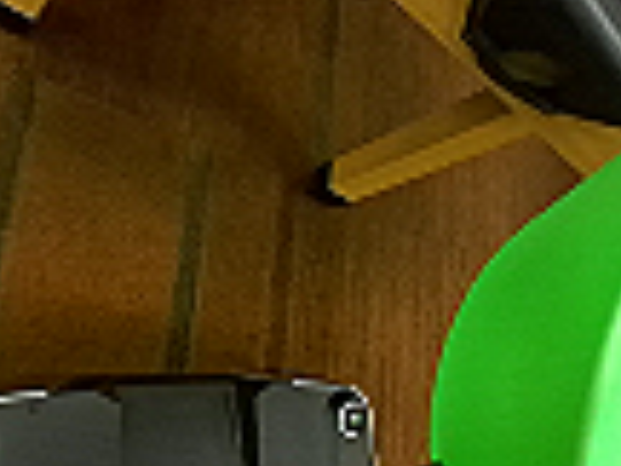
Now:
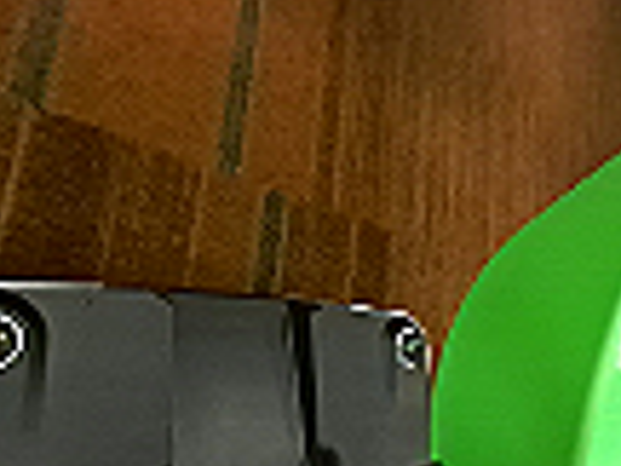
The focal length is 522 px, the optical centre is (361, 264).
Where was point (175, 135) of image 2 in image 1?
[121, 322]
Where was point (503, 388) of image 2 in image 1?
moved
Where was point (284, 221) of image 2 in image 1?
hidden
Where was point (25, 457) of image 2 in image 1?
out of view
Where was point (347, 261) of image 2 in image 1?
hidden
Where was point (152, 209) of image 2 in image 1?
hidden
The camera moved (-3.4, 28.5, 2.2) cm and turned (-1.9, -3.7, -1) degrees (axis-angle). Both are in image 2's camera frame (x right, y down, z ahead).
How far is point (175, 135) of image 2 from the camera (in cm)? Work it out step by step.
Same point in image 1: (121, 322)
Lens distortion: small
Corrected for the turn = (121, 322) rotated by (1.9, 3.7, 1) degrees = (161, 299)
Shift in y = 299 - 135 = 164 px
Pixels from centre = 299 - 264 = 35 px
Depth = (focal length * move down - pixels from centre * move ahead) / shift = (522 * 28.5 - 35 * 2.2) / 164 = (14877 - 77) / 164 = 14800 / 164 = 90.2 cm
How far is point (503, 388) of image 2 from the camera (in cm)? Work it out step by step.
Same point in image 1: it moved, so can't triangulate
Depth: about 13.3 cm
